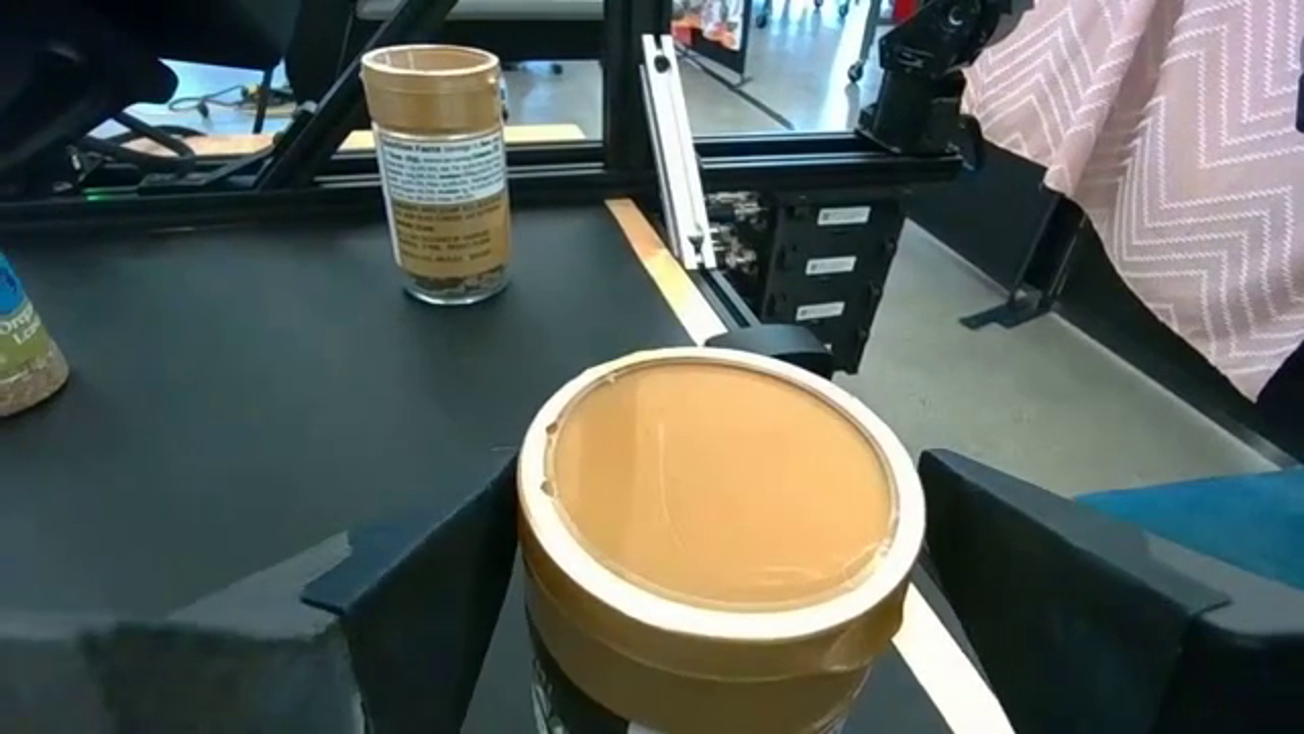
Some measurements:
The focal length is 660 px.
Q: how far is the tan-orange-lidded spice jar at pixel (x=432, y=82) from the camera along each axis (x right, y down, z forward)? give three numbers in centimetres.
A: (-9.3, -12.1, 27.3)
Q: Using a camera-centered coordinate system with x right, y down, z forward, where is the lid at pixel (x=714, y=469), in centimetres?
A: (0.8, 1.4, 9.5)
